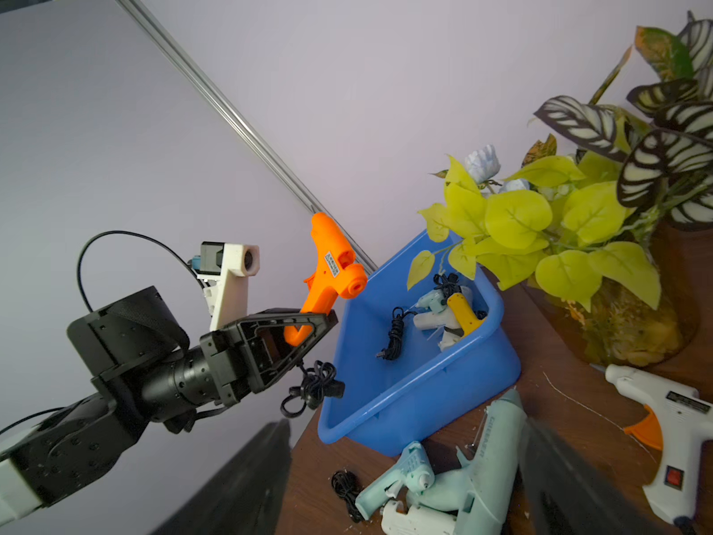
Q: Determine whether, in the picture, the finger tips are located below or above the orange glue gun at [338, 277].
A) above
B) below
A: B
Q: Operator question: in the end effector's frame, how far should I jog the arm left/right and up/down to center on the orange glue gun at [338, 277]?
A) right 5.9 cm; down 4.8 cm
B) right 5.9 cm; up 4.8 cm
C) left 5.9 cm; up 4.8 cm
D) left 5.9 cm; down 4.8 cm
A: D
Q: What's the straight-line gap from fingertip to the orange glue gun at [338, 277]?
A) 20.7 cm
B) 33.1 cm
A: A
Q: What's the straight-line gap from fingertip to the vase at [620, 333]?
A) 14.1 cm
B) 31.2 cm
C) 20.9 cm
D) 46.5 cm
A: B
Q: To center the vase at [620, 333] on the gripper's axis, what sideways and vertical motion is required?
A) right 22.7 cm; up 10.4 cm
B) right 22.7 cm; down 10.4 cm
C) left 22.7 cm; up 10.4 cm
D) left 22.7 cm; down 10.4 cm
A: B
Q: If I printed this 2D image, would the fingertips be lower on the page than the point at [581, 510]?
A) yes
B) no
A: B
